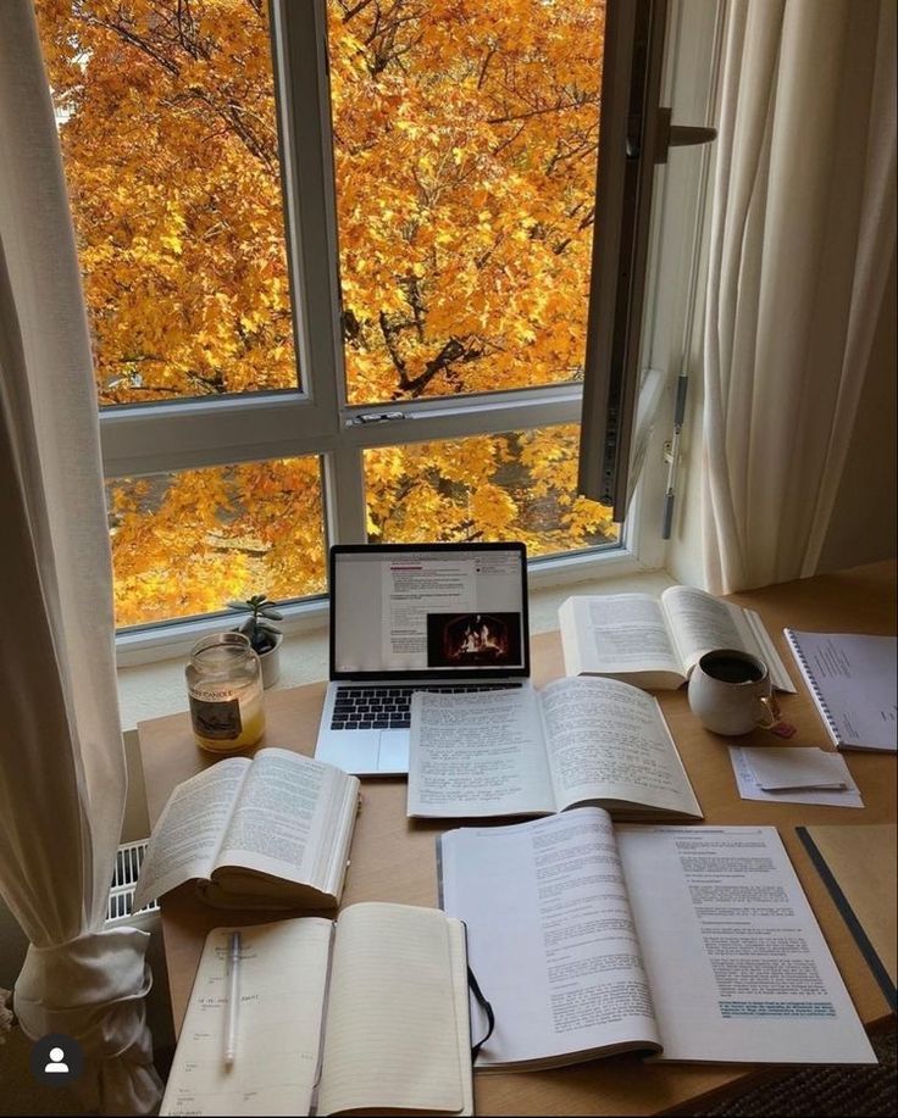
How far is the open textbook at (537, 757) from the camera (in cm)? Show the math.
Edges: (410, 747), (677, 747)
True size ≈ 30.2 cm
Apparent size = 677 − 410 = 267 px
Focal length ≈ 890 px
Distance from the camera = focal length × true size / apparent size = 890 × 30.2 / 267 = 100.7 cm
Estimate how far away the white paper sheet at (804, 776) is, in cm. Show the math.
Edges: (733, 771), (854, 780)
True size ≈ 12.9 cm
Apparent size = √((854 − 733)² + (780 − 771)²) = 121 px
Distance from the camera = focal length × true size / apparent size = 890 × 12.9 / 121 = 94.9 cm
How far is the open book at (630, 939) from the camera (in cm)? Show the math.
Edges: (438, 840), (874, 1062)
True size ≈ 42.4 cm
Apparent size = √((874 − 438)² + (1062 − 840)²) = 489 px
Distance from the camera = focal length × true size / apparent size = 890 × 42.4 / 489 = 77.2 cm
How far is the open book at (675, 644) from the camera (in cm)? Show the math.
Edges: (560, 637), (772, 641)
True size ≈ 28.5 cm
Apparent size = √((772 − 560)² + (641 − 637)²) = 212 px
Distance from the camera = focal length × true size / apparent size = 890 × 28.5 / 212 = 119.6 cm
